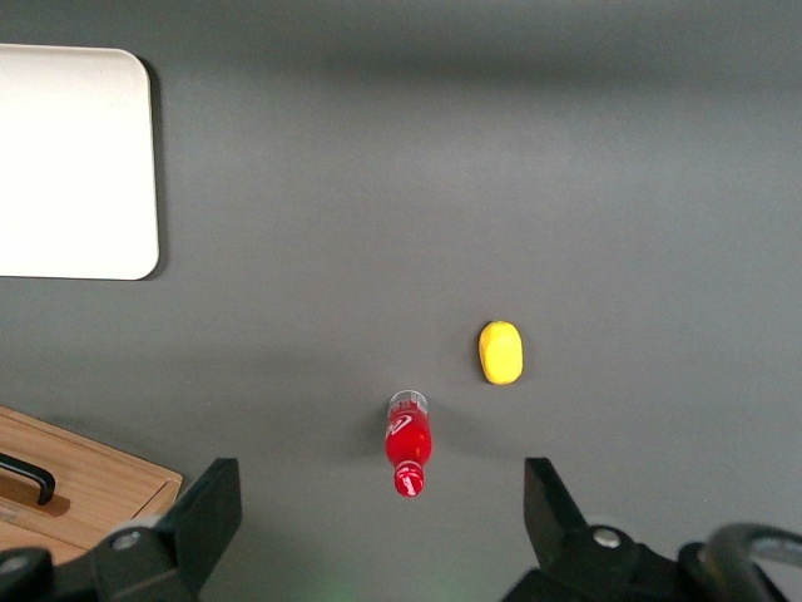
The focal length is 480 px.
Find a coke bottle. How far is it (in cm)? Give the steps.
Location: (407, 438)
Opposite edges: (385, 443), (431, 443)
Span in pixels = 431 - 385 = 46 px
True span: about 5.0 cm
Depth = focal length * true span / span in pixels = 480 * 5.0 / 46 = 52.2 cm
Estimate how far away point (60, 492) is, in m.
0.535
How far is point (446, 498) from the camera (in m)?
0.665
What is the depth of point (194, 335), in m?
0.618
